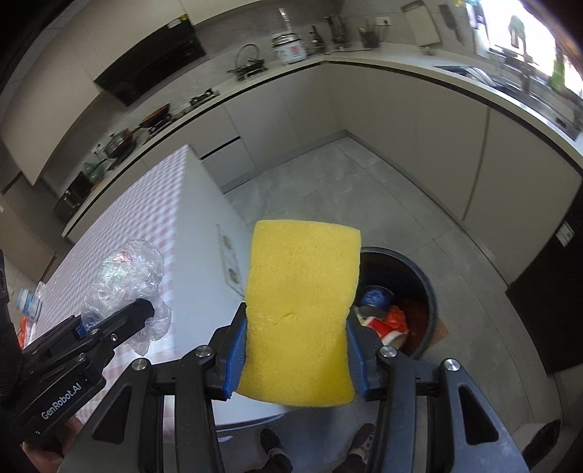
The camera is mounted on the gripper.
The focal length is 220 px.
The image puts pixel [330, 260] at a depth of 11.8 cm.
The camera sees pixel [310, 62] at a depth of 125.0 cm.
The range from the camera to the yellow sponge at pixel [300, 309] is 10.4 cm.
The z-distance from the camera to pixel [430, 120] is 79.0 cm.
From the lens, pixel [172, 266] is about 25.7 cm away.
The camera is separated from pixel [390, 151] by 134.0 cm.
